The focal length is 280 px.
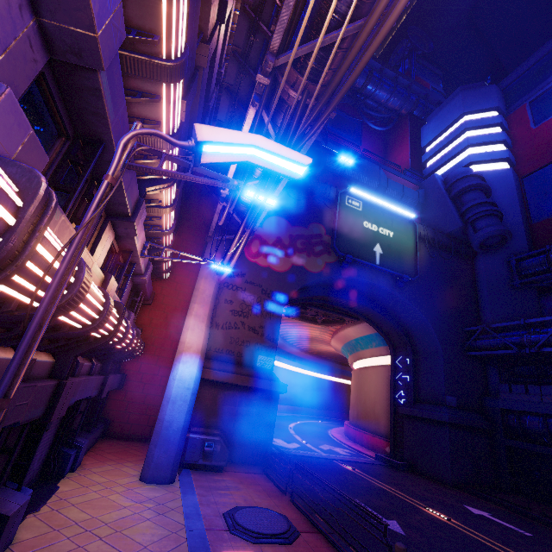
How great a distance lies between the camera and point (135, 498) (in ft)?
26.3

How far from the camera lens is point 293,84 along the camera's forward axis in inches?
283

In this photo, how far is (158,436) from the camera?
9.73 m

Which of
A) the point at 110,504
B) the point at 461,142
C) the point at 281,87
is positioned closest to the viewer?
the point at 281,87

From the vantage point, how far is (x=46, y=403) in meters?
5.33

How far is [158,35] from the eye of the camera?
15.3 feet

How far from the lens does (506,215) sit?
84.2ft

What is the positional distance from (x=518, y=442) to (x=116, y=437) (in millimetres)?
24498

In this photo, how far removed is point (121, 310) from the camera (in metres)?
6.71

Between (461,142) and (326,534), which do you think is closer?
(326,534)

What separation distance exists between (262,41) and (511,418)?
2654cm

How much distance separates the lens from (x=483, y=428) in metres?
19.2

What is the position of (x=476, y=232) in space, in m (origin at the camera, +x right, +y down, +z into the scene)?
(16.22, -3.52, 22.33)

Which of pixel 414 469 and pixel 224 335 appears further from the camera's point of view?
pixel 414 469

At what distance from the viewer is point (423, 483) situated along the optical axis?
55.7ft

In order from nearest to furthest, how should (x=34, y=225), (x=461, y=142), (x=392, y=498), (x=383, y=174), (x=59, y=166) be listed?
(x=34, y=225) → (x=59, y=166) → (x=392, y=498) → (x=383, y=174) → (x=461, y=142)

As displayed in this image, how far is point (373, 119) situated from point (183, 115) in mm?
44309

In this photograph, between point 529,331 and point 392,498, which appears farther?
point 529,331

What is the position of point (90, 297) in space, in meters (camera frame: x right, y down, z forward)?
(-2.84, 0.32, 4.21)

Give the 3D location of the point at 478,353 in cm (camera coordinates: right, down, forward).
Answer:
(1525, 582, 2081)

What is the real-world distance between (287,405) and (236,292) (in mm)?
42077

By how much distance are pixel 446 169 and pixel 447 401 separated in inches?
1039

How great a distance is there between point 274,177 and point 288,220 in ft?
37.4
